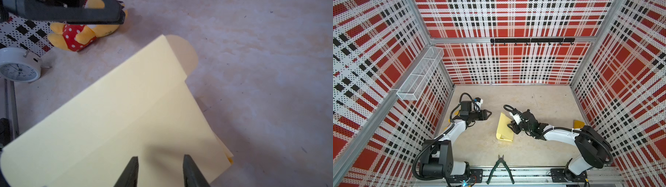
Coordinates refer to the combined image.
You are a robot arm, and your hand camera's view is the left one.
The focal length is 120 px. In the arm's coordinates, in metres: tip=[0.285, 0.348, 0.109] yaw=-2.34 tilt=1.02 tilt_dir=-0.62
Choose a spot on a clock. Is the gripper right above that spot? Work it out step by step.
Clock: at (17, 65)
Going straight down, the gripper lands at: (163, 165)
Offset right in the picture: about -0.384 m
Offset up in the picture: about 0.220 m
Picture right, in the arm's axes = (cos(yaw), sin(yaw)) = (cos(-2.34), sin(-2.34)) = (-0.696, -0.718)
Picture up, in the arm's axes = (-sin(yaw), cos(yaw)) = (0.718, -0.696)
Move = offset right * picture right + offset up * picture up = -0.384 * (-0.696, -0.718) + 0.220 * (0.718, -0.696) = (0.425, 0.123) m
Target = tip + move = (0.285, 0.348) + (0.425, 0.123) = (0.710, 0.471) m
Length of the move = sqrt(0.425^2 + 0.123^2) = 0.442 m
Lined up (within 0.02 m)? 0.442 >= 0.02, so no
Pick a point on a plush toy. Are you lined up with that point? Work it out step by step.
Plush toy: at (73, 35)
Going straight down, the gripper lands at: (163, 165)
Offset right in the picture: about -0.234 m
Offset up in the picture: about 0.282 m
Picture right, in the arm's axes = (cos(yaw), sin(yaw)) = (cos(-2.34), sin(-2.34)) = (-0.696, -0.718)
Picture up, in the arm's axes = (-sin(yaw), cos(yaw)) = (0.718, -0.696)
Move = offset right * picture right + offset up * picture up = -0.234 * (-0.696, -0.718) + 0.282 * (0.718, -0.696) = (0.365, -0.028) m
Target = tip + move = (0.285, 0.348) + (0.365, -0.028) = (0.650, 0.320) m
Length of the move = sqrt(0.365^2 + (-0.028)^2) = 0.366 m
Lined up (within 0.02 m)? 0.366 >= 0.02, so no
